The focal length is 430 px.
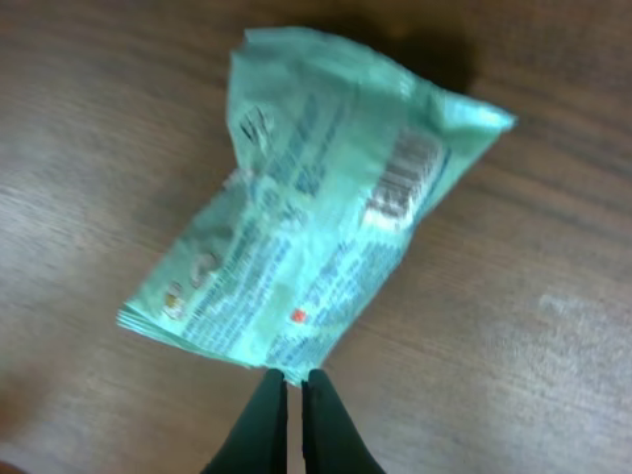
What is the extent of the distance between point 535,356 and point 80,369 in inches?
8.57

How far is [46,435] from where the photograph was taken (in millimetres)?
255

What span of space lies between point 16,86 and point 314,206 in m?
0.134

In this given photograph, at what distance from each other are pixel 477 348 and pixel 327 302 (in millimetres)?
76

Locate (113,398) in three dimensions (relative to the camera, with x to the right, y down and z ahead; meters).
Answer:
(-0.110, 0.088, 0.226)

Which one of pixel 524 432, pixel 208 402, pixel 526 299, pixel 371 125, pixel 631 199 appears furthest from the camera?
pixel 208 402

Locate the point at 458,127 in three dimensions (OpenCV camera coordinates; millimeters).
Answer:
(38, -29, 116)

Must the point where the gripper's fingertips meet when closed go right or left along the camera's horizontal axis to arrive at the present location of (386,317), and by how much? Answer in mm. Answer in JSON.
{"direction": "right", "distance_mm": 33}

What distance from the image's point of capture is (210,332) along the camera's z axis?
0.131m

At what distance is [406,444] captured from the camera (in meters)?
0.197

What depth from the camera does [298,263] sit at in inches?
4.82

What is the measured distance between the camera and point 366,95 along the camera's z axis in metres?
0.114

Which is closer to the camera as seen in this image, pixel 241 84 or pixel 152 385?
pixel 241 84

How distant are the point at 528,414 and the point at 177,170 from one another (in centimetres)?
17.0

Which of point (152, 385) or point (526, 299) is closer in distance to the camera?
point (526, 299)

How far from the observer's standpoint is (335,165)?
11.2cm

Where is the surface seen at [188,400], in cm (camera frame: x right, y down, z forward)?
(-6.5, 8.4, 21.5)

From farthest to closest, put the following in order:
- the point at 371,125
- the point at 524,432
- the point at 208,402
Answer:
the point at 208,402, the point at 524,432, the point at 371,125

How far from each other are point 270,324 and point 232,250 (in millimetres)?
26

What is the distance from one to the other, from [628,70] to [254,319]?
126mm

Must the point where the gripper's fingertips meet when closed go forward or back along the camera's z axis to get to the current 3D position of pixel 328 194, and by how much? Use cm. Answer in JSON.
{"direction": "forward", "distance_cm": 1.9}

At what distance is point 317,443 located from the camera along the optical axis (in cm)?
6.3

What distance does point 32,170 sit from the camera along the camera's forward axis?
0.174m

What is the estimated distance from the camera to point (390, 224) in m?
0.116

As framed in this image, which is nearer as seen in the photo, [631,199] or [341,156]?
[341,156]

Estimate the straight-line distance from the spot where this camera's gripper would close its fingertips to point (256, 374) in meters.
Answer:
0.108

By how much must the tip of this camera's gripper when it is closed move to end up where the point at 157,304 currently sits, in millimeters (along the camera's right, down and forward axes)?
(-42, -14, 30)
